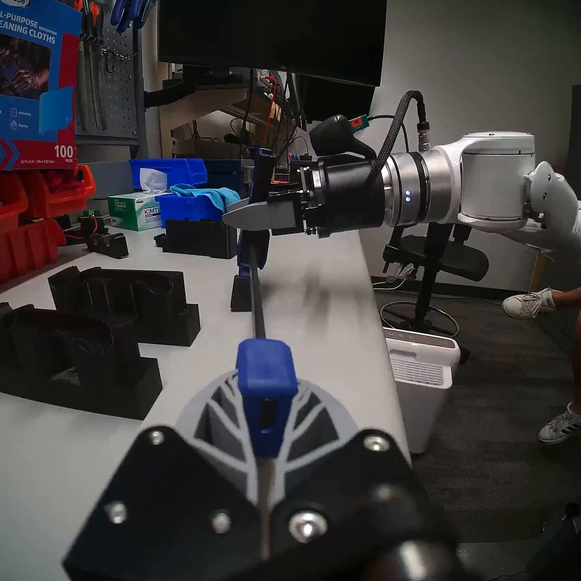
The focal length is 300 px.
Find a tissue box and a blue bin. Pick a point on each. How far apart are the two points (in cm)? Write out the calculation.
Tissue box: at (133, 211), depth ≈ 67.5 cm
Blue bin: at (175, 207), depth ≈ 67.7 cm
Gap in the image plane ≈ 9.9 cm
Depth gap = 67.7 − 67.5 = 0.2 cm
Straight-line distance = √(gap in the image plane² + depth gap²) = √(9.9² + 0.2²) = 9.9 cm
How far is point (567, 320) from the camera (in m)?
1.70
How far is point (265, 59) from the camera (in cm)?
68.1
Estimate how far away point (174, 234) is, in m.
0.51
